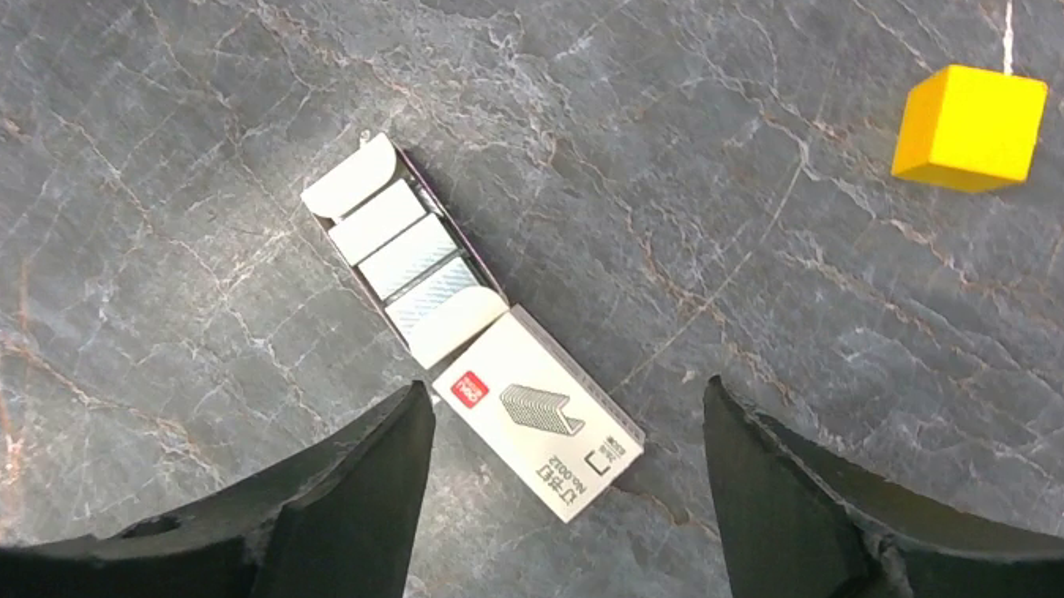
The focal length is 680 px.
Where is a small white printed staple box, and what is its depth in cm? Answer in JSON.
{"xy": [513, 385], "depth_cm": 18.7}
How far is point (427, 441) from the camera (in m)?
0.144
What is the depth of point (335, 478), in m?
0.092
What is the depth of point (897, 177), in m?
0.197
